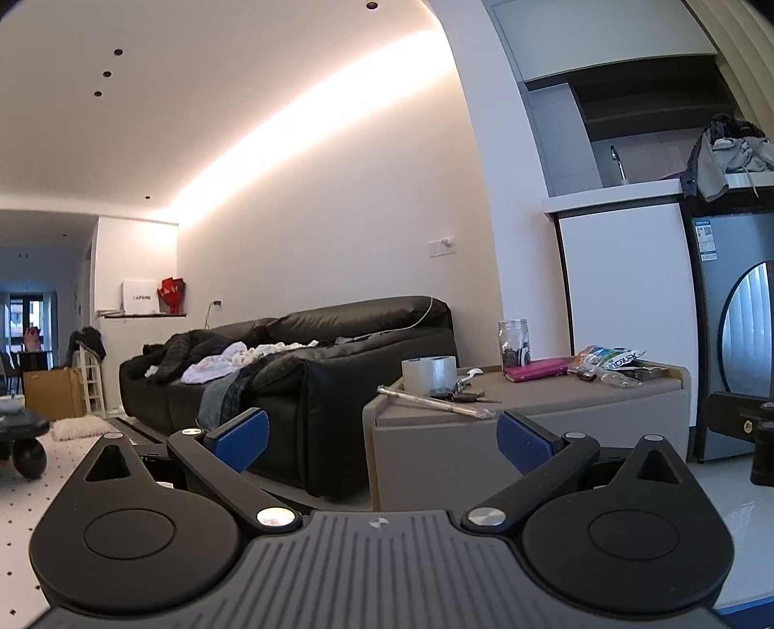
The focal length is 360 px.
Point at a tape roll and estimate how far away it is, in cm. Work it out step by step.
Location: (434, 372)
Opposite edges: (402, 378), (456, 373)
Size in pixels = √((456 − 402)² + (378 − 373)²) = 54 px
Actual size ≈ 9.0 cm
Distance = focal length × actual size / size in pixels = 360 × 9.0 / 54 = 60.0 cm
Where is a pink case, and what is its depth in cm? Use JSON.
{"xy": [544, 367], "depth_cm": 58.2}
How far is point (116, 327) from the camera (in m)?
3.214
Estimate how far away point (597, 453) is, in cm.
8.2
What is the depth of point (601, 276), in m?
1.043
